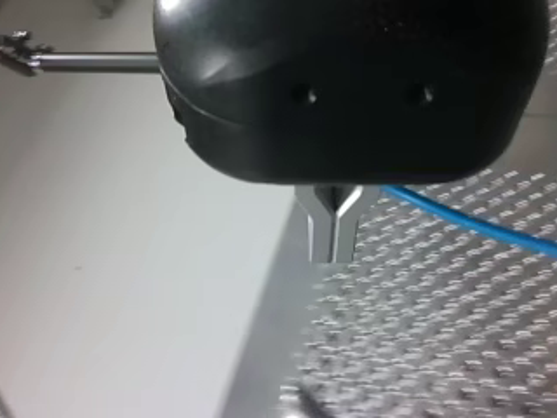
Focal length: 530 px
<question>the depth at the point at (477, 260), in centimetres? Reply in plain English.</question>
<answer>The depth of the point at (477, 260) is 40.5 centimetres.</answer>
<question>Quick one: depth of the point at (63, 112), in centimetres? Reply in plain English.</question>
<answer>The depth of the point at (63, 112) is 68.7 centimetres.</answer>
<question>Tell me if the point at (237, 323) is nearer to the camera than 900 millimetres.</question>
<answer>Yes.</answer>
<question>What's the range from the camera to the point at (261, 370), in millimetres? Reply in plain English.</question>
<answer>From where the picture was taken, the point at (261, 370) is about 408 millimetres away.</answer>
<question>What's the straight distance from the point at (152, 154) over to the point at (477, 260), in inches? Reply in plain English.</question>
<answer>A straight line from the point at (152, 154) to the point at (477, 260) would be 14.4 inches long.</answer>
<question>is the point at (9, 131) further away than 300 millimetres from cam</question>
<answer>Yes.</answer>
